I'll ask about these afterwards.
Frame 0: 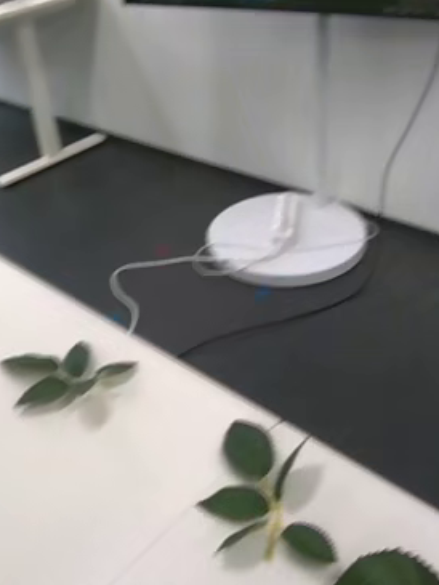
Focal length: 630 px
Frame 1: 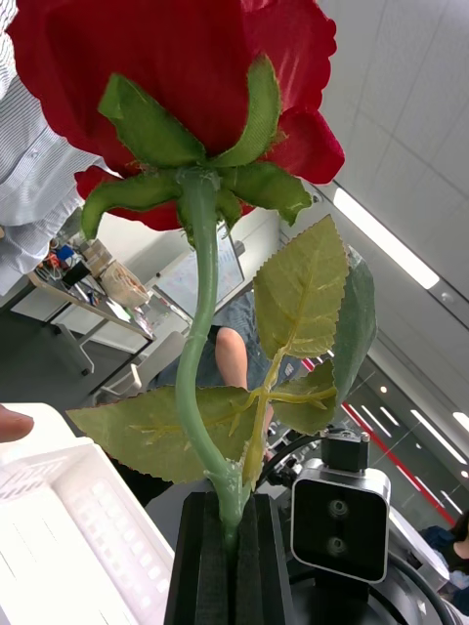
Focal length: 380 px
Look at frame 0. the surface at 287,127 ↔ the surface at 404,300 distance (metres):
0.79
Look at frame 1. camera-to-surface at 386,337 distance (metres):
5.48
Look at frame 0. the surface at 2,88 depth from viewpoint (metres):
3.46
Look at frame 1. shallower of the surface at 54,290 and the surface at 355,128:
surface at 54,290
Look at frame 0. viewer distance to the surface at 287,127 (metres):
2.29
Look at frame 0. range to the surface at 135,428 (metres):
0.60
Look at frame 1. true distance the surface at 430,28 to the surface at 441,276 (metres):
2.04
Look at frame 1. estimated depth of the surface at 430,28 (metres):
1.99
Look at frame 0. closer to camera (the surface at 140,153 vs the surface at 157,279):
surface at 157,279
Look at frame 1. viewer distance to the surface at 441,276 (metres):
3.44
